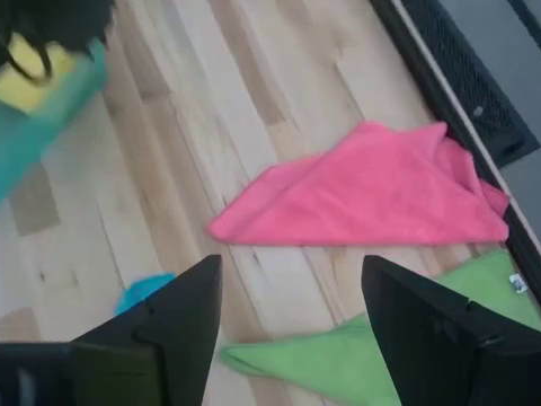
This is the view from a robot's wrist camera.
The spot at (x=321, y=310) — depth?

I'd say 41.5 cm.

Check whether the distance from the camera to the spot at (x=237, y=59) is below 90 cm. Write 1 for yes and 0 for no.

1

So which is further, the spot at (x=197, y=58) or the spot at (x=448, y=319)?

The spot at (x=197, y=58) is more distant.

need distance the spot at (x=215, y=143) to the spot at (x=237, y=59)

About 12.6 cm apart.

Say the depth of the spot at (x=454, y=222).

45.0 cm or so.

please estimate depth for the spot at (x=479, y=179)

46.2 cm or so.

